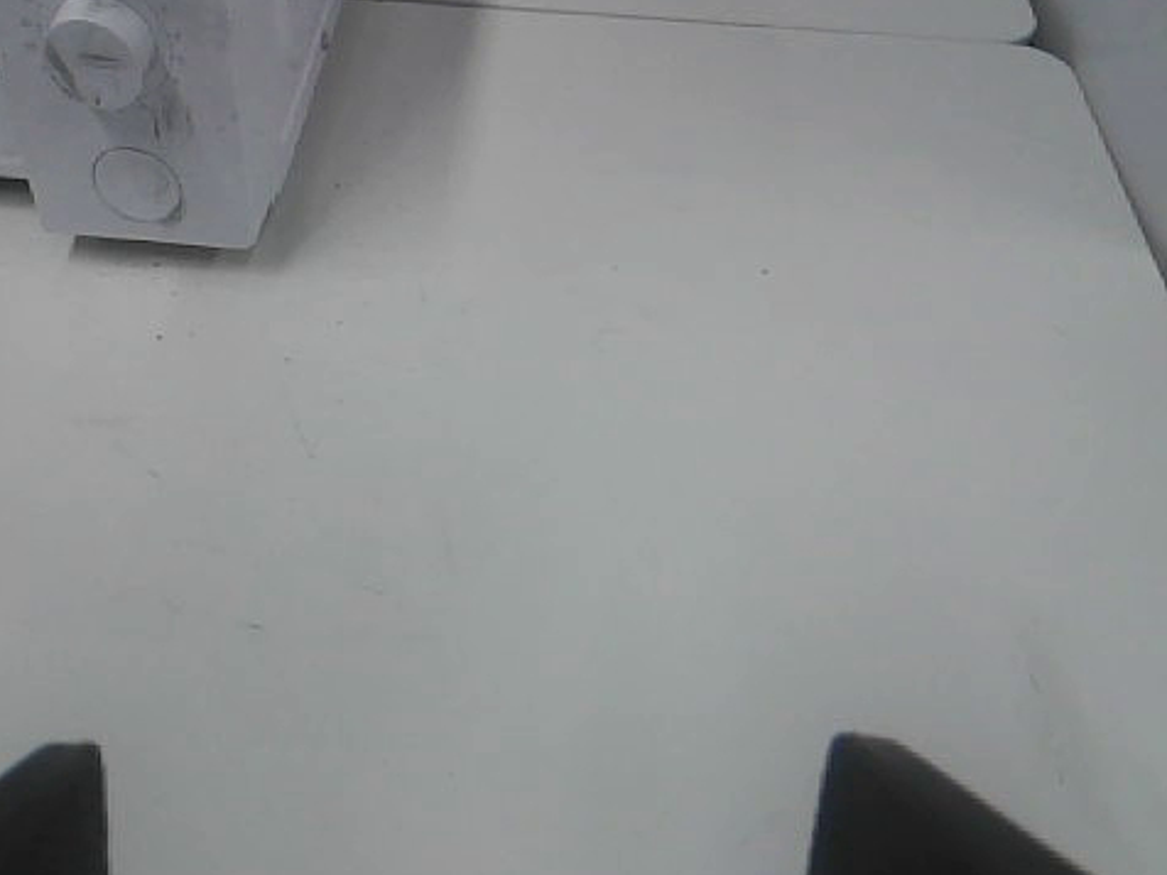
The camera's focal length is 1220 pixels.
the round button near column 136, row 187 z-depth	19.8in.
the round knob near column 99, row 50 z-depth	17.2in.
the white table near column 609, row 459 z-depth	18.8in.
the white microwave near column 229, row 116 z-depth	18.6in.
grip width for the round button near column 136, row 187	1.4in.
